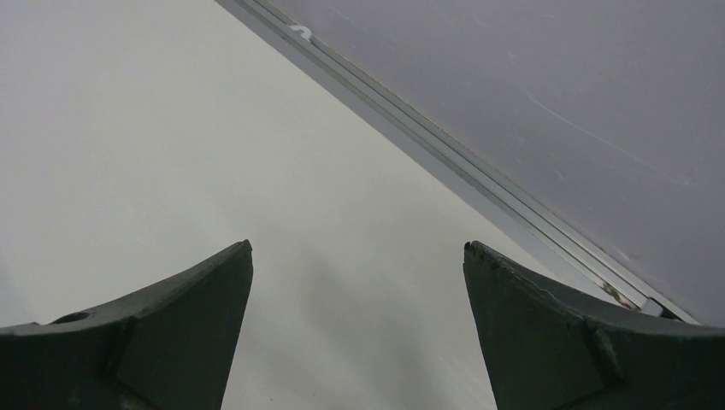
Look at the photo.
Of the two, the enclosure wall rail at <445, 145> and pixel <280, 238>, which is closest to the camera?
pixel <280, 238>

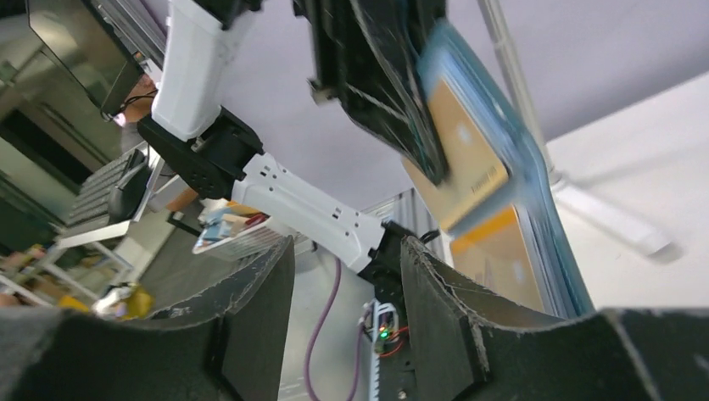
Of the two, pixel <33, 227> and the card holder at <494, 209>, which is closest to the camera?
the card holder at <494, 209>

